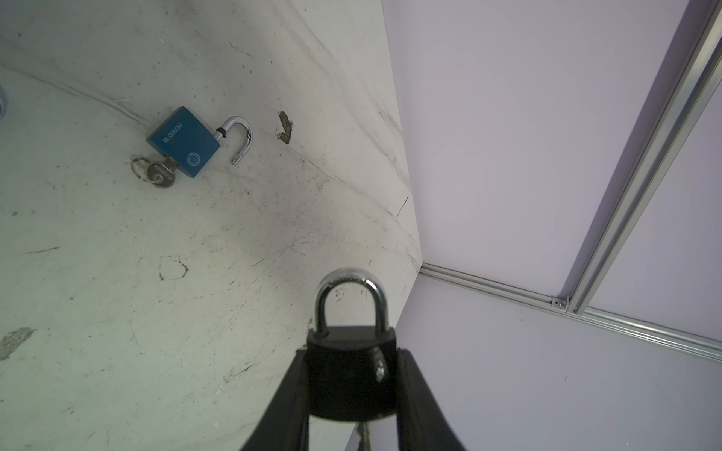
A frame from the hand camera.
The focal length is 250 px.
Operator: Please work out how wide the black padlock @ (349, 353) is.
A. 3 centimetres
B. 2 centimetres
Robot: A.
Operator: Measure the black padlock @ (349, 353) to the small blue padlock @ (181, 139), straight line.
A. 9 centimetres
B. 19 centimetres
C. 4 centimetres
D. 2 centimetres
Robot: B.
